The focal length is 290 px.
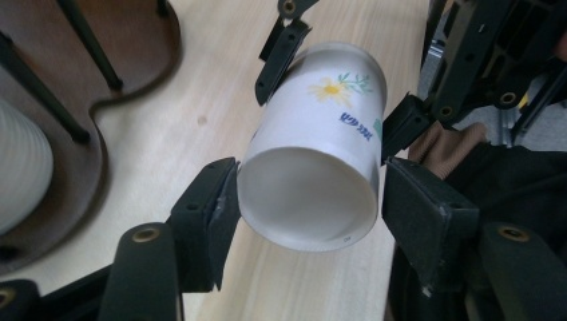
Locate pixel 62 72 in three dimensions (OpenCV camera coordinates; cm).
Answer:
(-13.0, -5.1, 16.8)

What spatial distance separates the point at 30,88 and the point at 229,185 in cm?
9.4

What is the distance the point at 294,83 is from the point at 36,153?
0.413 feet

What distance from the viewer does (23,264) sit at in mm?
136

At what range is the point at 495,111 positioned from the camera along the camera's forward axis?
1209mm

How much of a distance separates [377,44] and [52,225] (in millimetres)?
263

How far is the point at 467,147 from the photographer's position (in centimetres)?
29.8

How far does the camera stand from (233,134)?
194 millimetres

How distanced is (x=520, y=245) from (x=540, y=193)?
0.858 feet

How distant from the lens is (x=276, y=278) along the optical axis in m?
0.170

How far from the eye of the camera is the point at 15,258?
135mm

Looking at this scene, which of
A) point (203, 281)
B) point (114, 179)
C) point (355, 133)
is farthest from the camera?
point (114, 179)

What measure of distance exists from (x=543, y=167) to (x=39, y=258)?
394 millimetres

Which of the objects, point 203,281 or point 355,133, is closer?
point 203,281

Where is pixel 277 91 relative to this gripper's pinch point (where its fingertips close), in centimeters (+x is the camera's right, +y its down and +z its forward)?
(-1.3, -3.9, 1.9)

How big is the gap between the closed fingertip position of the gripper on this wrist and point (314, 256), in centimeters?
8.5

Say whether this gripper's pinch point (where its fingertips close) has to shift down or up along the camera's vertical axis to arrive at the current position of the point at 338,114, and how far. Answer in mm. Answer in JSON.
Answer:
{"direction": "up", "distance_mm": 24}

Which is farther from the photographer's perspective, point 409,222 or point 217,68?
point 217,68

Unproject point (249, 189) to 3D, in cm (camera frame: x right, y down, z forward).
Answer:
(-1.2, 1.0, 10.5)

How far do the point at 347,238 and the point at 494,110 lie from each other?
141.3cm

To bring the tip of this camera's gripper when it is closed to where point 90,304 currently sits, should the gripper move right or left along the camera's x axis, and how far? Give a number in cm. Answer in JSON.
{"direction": "left", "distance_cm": 5.0}

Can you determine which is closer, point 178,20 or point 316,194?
point 316,194

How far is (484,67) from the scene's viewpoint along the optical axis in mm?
116

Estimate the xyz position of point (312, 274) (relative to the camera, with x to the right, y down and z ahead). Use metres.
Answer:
(0.017, 0.069, 0.176)

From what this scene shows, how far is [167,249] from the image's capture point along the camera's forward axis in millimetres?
61

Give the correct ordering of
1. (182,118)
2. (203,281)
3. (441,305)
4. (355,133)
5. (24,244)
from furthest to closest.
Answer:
(441,305) → (182,118) → (24,244) → (355,133) → (203,281)

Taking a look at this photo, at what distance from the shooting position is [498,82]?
11.2 centimetres
